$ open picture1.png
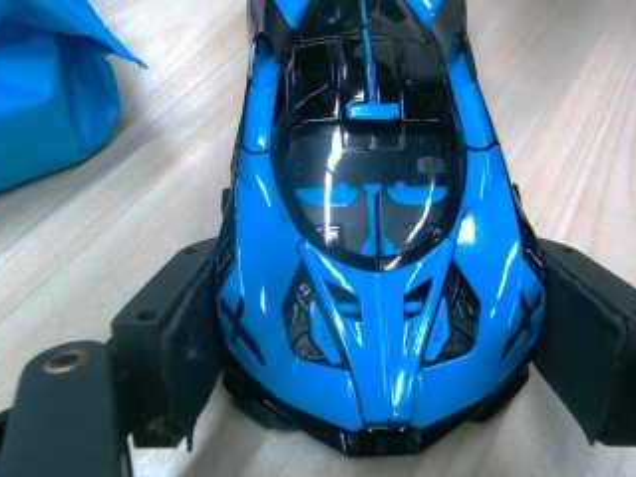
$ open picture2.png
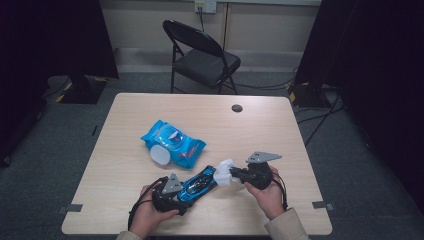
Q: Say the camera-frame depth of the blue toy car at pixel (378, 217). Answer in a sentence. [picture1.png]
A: The blue toy car at pixel (378, 217) sits 82 mm from the camera.
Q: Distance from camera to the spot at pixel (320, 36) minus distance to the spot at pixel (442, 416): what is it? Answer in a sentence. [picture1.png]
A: Measured from the camera, the spot at pixel (320, 36) sits behind the spot at pixel (442, 416) by 26 mm.
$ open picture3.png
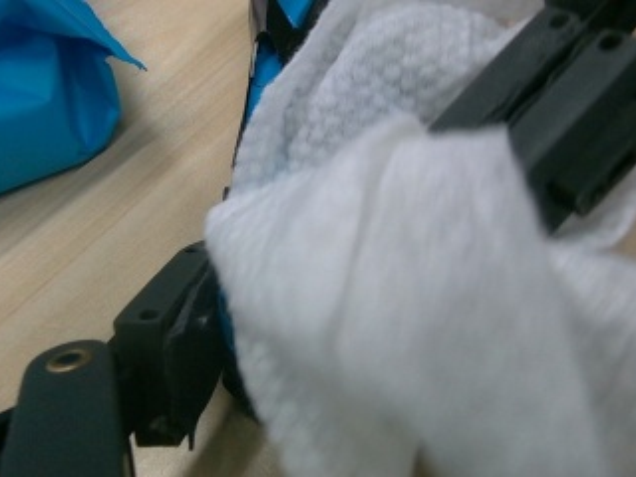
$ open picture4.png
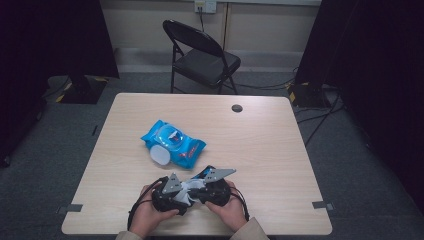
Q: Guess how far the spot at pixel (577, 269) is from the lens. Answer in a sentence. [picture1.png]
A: From where the picture was taken, the spot at pixel (577, 269) is about 74 mm away.
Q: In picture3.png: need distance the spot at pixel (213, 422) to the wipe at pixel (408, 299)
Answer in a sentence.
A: Measured point to point, the spot at pixel (213, 422) and the wipe at pixel (408, 299) are 63 mm apart.
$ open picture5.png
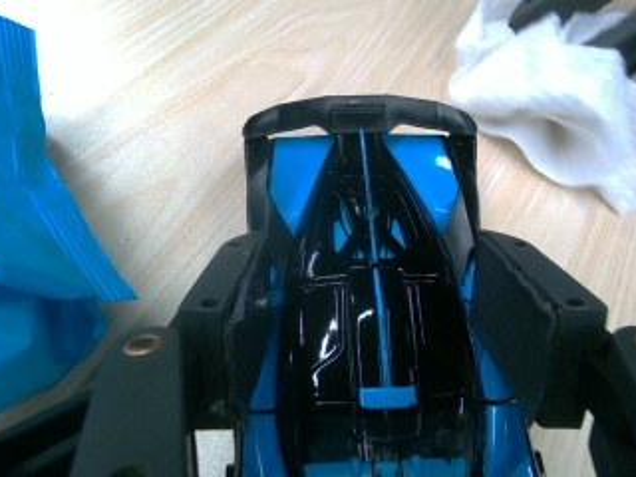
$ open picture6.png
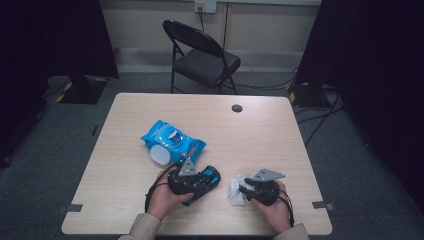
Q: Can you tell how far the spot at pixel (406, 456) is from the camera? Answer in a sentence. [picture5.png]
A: Along the camera's viewing axis, the spot at pixel (406, 456) is 87 mm out.
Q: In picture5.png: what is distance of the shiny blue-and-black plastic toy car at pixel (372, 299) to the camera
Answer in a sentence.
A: The depth of the shiny blue-and-black plastic toy car at pixel (372, 299) is 84 mm.
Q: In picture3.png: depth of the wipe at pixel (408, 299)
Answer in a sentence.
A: The camera is separated from the wipe at pixel (408, 299) by 54 mm.
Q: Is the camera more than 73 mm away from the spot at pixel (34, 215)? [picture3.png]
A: Yes.
